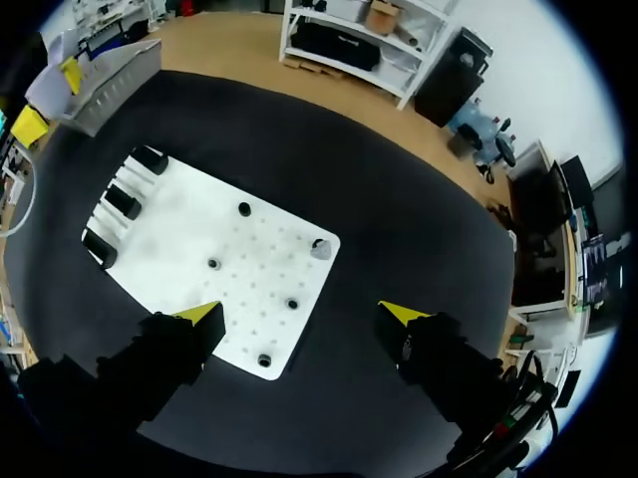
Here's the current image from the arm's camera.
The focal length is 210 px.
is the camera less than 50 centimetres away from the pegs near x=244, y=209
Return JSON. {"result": true}
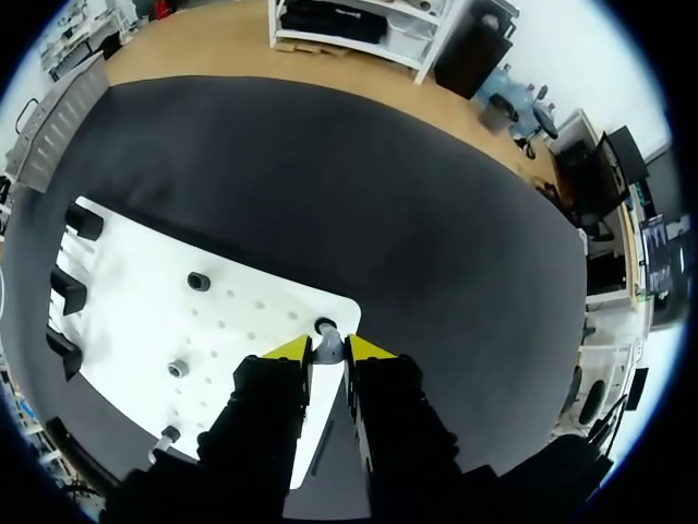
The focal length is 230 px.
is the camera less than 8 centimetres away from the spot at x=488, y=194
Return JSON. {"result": false}
